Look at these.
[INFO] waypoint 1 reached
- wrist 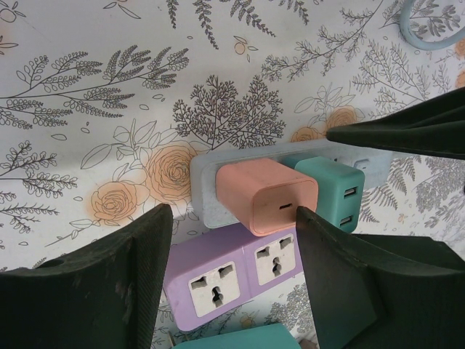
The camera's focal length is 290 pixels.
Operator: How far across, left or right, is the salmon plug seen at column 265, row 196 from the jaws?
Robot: 1.6 cm to the right.
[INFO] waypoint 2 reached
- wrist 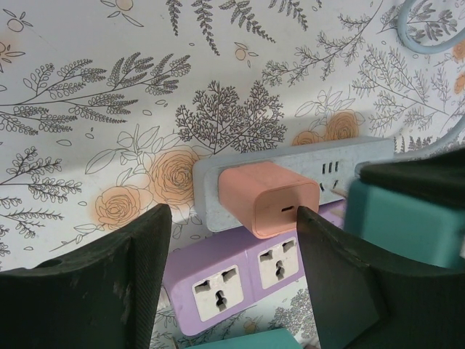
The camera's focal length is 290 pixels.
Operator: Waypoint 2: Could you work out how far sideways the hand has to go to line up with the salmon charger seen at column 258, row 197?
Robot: 1.2 cm to the right.
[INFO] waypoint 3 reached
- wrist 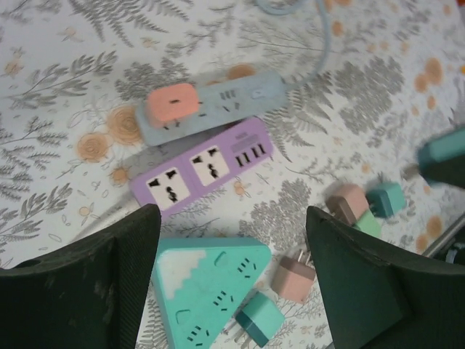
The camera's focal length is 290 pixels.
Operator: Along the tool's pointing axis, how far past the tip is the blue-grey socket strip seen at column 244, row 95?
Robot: 19.1 cm.
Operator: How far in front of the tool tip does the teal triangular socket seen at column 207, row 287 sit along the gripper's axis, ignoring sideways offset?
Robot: 1.6 cm.
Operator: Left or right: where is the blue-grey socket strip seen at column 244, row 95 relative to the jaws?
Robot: Right.
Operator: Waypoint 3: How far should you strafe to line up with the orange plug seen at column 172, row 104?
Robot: 5.3 cm to the left.
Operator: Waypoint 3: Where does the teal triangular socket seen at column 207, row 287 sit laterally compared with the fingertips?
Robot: 2.4 cm to the left.
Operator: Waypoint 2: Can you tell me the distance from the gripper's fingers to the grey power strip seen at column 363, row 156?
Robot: 13.3 cm.
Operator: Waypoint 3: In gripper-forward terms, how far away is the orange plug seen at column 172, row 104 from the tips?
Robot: 12.4 cm.
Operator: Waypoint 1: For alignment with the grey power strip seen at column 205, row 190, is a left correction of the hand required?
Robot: Yes.
